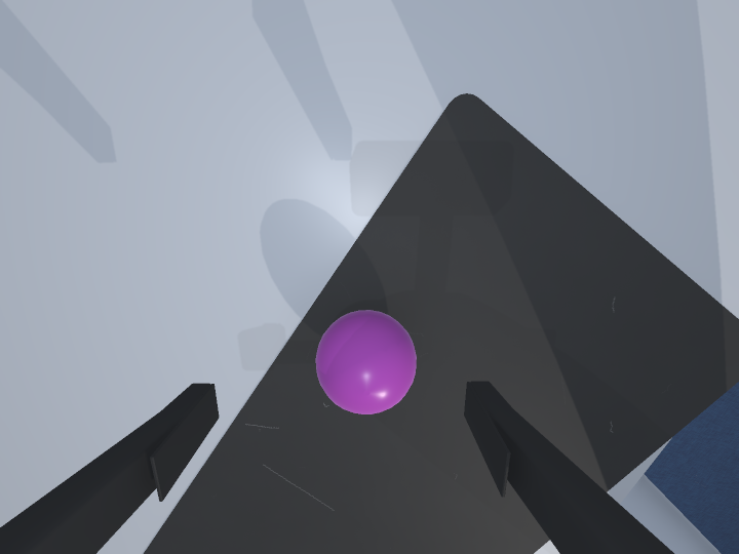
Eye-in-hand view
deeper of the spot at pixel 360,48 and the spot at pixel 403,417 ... The spot at pixel 403,417
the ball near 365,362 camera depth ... 14.4 centimeters
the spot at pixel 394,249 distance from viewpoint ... 18.2 centimeters
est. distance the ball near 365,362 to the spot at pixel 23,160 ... 21.5 centimeters
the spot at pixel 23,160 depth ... 16.4 centimeters
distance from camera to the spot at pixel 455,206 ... 17.6 centimeters
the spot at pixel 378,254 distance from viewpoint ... 18.3 centimeters
